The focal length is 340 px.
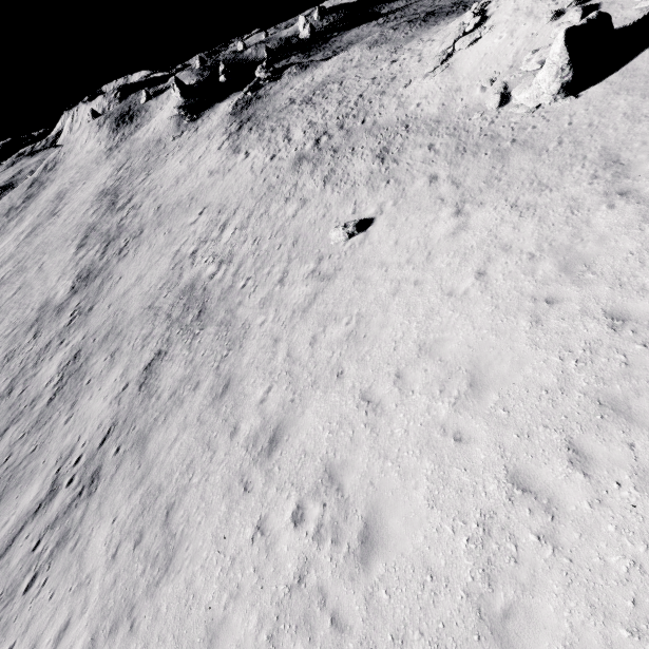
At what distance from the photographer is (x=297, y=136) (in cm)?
2882

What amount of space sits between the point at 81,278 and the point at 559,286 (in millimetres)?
35101

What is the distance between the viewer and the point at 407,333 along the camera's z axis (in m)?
10.2

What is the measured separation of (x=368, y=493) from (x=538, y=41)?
21924 mm

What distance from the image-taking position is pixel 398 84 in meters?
24.8

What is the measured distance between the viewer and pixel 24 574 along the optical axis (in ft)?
38.6

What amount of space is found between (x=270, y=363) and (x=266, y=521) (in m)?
5.71

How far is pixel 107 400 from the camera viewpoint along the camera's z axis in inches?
681

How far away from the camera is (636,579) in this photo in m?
4.50

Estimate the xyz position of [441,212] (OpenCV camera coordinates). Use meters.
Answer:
(4.72, -4.50, 13.58)

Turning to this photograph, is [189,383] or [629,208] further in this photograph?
[189,383]

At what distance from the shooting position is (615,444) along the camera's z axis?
5.62 m

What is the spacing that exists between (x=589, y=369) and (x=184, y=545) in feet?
35.8

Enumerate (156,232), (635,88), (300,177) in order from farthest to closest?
1. (156,232)
2. (300,177)
3. (635,88)

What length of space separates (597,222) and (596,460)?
6.72 meters

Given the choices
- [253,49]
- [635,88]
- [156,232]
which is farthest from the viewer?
[253,49]

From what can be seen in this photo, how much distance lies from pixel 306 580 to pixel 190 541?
4.18 m

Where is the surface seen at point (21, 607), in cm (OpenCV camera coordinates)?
(-971, 908, 1084)

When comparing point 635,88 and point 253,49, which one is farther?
point 253,49

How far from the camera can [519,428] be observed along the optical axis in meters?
6.64

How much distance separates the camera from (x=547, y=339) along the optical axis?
25.0 ft

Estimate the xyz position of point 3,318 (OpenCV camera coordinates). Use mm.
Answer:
(-29927, -585, 31768)

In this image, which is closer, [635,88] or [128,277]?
[635,88]
